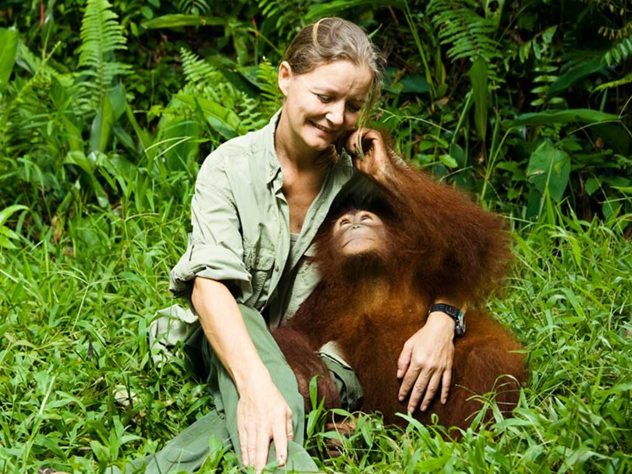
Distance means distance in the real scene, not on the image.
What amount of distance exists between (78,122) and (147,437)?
2202 millimetres

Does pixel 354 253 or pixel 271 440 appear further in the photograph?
pixel 354 253

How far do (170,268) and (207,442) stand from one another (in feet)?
4.06

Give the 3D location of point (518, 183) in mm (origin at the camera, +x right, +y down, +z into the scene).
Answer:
(917, -242, 4129)

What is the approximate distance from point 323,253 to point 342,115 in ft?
1.67

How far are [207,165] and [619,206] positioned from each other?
1.82 meters

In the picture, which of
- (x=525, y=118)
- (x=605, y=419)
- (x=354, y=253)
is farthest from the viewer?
(x=525, y=118)

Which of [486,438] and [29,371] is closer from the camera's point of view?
[486,438]

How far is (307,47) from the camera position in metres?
2.51

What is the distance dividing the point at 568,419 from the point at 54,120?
9.75 ft

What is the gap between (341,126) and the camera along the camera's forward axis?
8.37 feet

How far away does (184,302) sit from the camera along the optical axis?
3.23 metres

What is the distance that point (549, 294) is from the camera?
3.22 metres

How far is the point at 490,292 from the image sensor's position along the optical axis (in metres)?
2.77

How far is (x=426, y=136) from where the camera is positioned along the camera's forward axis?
4105mm

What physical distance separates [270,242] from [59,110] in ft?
6.49

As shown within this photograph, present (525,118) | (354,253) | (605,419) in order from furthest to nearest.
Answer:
(525,118) → (354,253) → (605,419)

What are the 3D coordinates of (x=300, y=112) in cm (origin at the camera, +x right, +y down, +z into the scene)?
(-4, -35, 254)

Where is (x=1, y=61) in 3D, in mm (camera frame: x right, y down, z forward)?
(-1456, -813, 4215)

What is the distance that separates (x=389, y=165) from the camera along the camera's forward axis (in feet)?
8.54

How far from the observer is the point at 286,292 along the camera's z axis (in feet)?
9.43

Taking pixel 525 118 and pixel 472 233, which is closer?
pixel 472 233

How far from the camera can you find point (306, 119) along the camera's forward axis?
2549 millimetres
